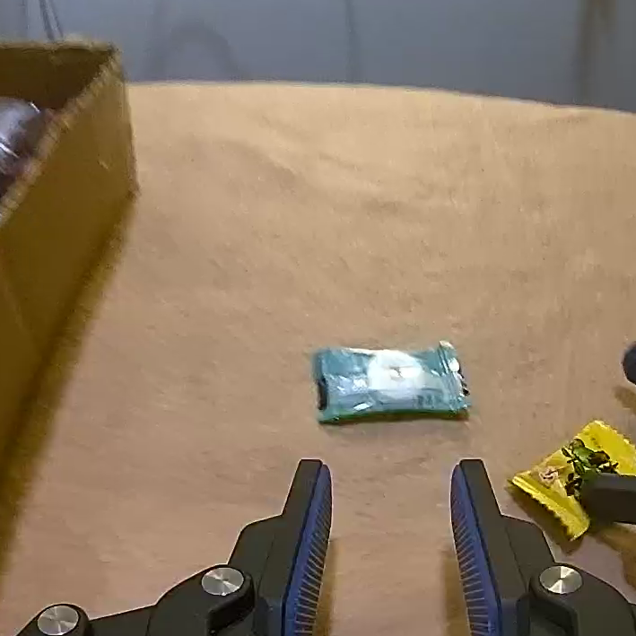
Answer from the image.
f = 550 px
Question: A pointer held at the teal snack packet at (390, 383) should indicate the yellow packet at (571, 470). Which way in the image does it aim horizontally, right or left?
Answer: right

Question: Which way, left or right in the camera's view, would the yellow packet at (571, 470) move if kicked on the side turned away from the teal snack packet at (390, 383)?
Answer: left

